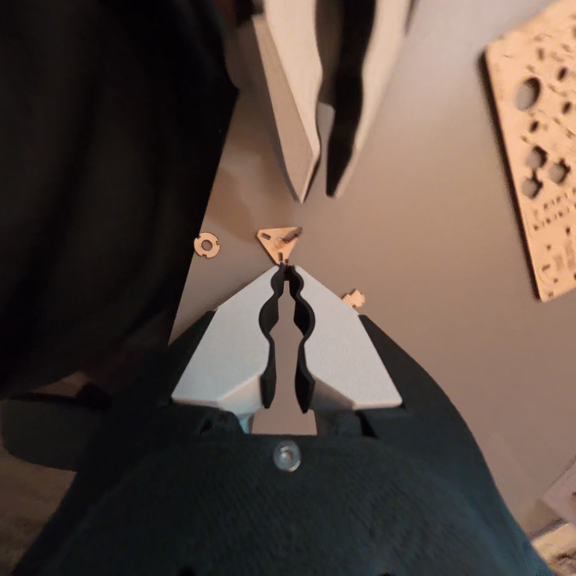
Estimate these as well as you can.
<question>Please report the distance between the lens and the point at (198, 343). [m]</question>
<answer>0.081</answer>
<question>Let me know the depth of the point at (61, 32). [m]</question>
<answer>0.106</answer>
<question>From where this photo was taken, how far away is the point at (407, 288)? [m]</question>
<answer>0.190</answer>
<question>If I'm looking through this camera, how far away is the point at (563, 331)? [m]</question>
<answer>0.212</answer>
